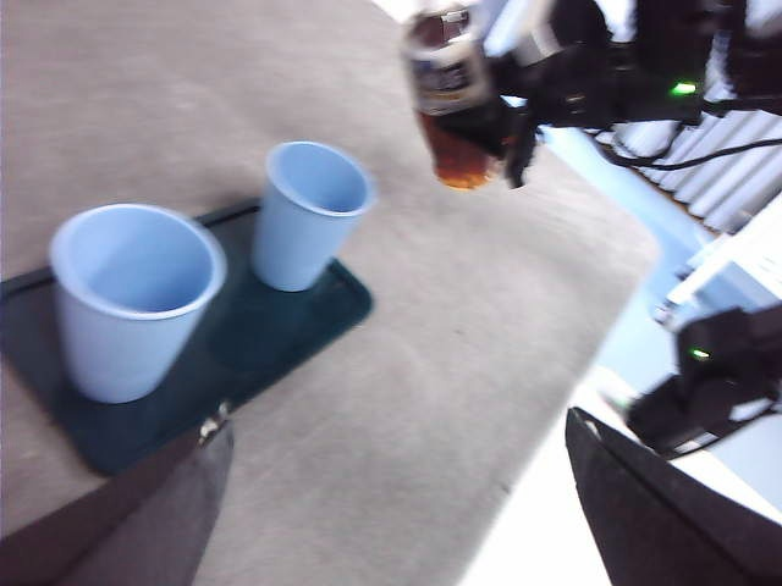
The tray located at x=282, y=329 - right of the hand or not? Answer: no
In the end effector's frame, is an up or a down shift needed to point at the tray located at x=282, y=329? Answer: Go down.
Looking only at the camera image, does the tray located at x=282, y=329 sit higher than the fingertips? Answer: Yes.
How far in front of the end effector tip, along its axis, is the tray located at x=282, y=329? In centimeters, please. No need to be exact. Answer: 31 centimeters in the pointing direction.
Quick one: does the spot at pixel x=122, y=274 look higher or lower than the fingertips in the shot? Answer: The spot at pixel x=122, y=274 is higher in the shot.
